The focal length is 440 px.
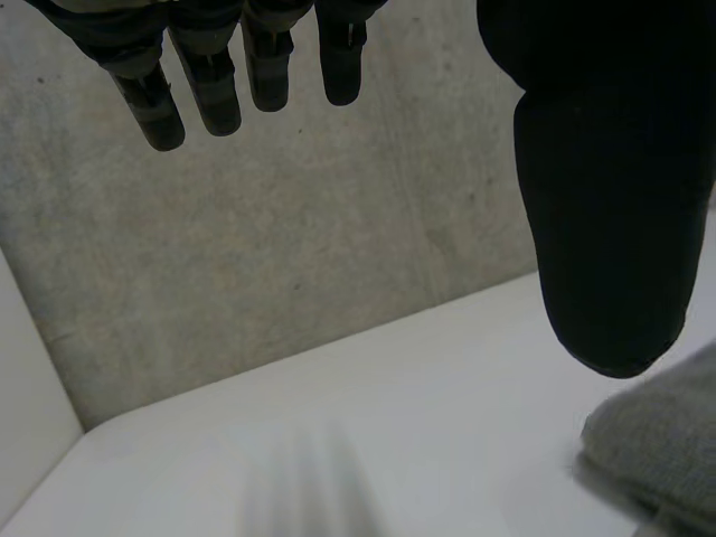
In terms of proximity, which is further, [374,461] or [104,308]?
[104,308]

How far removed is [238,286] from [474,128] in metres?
0.439

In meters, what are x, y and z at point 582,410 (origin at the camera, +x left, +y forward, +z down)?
(-0.186, 0.364, 0.115)

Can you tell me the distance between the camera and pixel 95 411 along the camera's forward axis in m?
0.638

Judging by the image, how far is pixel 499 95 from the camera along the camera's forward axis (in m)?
0.688

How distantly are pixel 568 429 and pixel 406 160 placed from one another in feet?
1.482

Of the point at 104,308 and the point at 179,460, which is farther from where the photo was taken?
the point at 104,308

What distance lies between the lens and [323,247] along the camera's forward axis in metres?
0.669

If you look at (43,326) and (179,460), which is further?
(43,326)

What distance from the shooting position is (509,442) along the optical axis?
1.150 feet

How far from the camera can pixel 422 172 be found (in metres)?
0.681

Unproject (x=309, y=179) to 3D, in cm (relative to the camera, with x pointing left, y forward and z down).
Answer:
(7.4, 65.1, -13.7)

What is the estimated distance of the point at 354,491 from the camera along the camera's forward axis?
1.134 feet

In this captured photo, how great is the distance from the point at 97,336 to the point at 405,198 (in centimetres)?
49.6

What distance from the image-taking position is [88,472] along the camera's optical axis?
49.4cm

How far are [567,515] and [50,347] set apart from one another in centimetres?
66.6

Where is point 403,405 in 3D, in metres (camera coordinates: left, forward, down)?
(-0.045, 0.451, 0.137)

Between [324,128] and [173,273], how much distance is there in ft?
1.003

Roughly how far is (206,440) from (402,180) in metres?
0.448

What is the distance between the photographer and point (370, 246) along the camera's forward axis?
68.2 cm

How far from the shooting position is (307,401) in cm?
52.1
